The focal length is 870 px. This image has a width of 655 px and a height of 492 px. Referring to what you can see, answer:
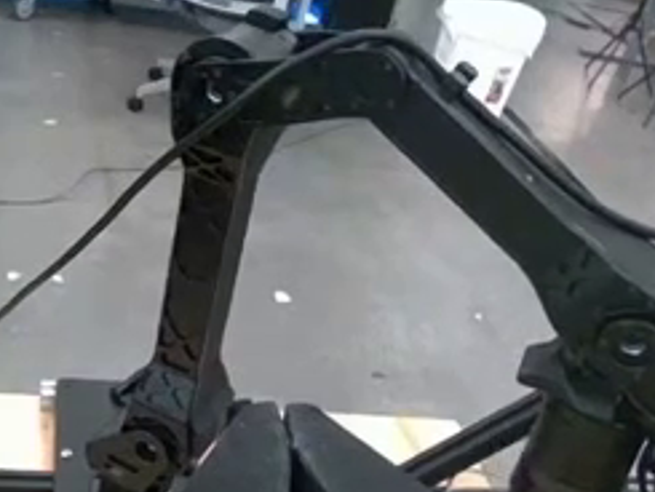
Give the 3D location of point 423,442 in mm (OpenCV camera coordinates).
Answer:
(95, 201, 894)

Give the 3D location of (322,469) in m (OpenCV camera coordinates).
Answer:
(-0.001, 0.022, 0.086)

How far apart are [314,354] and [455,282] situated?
2.445ft

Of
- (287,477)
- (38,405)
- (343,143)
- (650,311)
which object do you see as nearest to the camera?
(287,477)

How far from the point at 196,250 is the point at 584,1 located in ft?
19.945

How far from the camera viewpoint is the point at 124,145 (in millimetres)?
3230

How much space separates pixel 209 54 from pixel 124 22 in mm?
4233

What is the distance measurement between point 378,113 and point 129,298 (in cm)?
204.4

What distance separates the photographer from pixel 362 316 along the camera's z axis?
2.656 m

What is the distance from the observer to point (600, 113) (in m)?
4.922

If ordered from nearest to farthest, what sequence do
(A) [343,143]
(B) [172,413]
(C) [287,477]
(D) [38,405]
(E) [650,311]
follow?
(C) [287,477] < (E) [650,311] < (B) [172,413] < (D) [38,405] < (A) [343,143]

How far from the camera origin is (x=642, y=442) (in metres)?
0.495

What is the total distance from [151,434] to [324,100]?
274mm

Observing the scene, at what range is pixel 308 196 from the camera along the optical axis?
128.89 inches

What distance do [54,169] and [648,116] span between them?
11.429 ft

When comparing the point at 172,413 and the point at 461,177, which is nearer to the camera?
the point at 461,177

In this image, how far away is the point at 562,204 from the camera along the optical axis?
0.471 m

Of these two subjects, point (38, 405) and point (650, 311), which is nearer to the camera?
point (650, 311)

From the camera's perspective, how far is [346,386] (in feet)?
7.694

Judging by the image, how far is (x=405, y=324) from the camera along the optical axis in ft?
8.775

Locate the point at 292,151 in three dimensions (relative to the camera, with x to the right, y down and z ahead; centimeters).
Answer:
(-15.5, -38.3, 358.2)

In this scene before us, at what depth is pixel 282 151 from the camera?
3.552 metres
